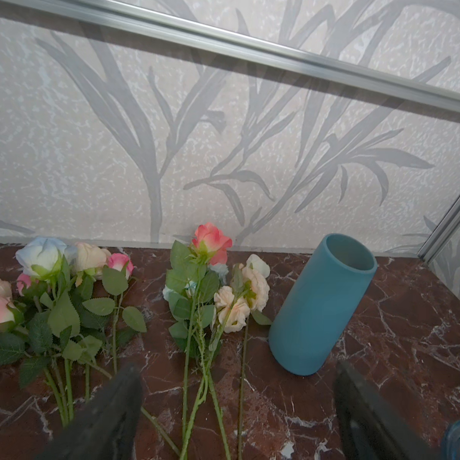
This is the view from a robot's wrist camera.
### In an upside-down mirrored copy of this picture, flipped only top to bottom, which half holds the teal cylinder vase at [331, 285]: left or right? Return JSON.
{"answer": "right"}

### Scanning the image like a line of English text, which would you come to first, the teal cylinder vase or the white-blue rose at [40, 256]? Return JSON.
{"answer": "the white-blue rose"}

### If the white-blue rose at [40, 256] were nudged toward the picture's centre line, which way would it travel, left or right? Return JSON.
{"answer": "right"}

